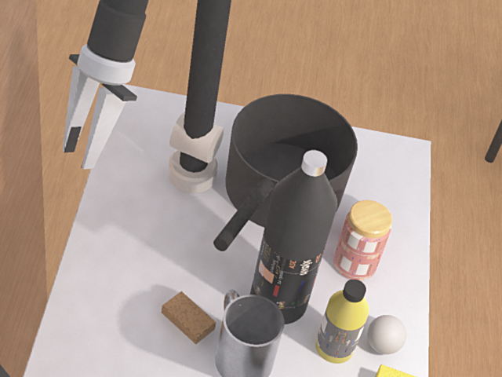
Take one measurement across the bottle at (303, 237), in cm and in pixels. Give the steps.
Real size: about 8.5 cm
Opposite edges: (265, 226), (325, 244)
Size in pixels = sqrt((325 - 265)^2 + (244 - 226)^2) = 63 px
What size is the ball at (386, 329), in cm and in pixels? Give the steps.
Real size: about 5.4 cm
Opposite edges: (386, 315), (386, 353)
Size in pixels = 353 - 315 = 38 px
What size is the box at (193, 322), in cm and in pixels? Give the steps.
Real size: about 7.6 cm
Opposite edges: (169, 299), (207, 335)
Size in pixels = sqrt((207 - 169)^2 + (335 - 299)^2) = 52 px
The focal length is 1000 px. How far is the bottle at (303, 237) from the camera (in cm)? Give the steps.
Distance = focal length * real size / size in pixels = 1000 * 8.5 / 63 = 134.9 cm
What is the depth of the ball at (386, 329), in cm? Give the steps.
Distance = focal length * real size / size in pixels = 1000 * 5.4 / 38 = 142.1 cm
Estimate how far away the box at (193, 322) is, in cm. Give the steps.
Distance = focal length * real size / size in pixels = 1000 * 7.6 / 52 = 146.2 cm
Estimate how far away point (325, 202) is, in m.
1.298
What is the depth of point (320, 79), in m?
2.955
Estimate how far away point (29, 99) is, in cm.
175.3
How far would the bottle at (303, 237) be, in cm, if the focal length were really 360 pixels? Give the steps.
Distance = focal length * real size / size in pixels = 360 * 8.5 / 63 = 48.6 cm
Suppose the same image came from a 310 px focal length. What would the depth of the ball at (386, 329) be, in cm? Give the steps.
Distance = focal length * real size / size in pixels = 310 * 5.4 / 38 = 44.1 cm
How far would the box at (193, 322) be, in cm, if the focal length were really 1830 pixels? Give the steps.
Distance = focal length * real size / size in pixels = 1830 * 7.6 / 52 = 267.5 cm
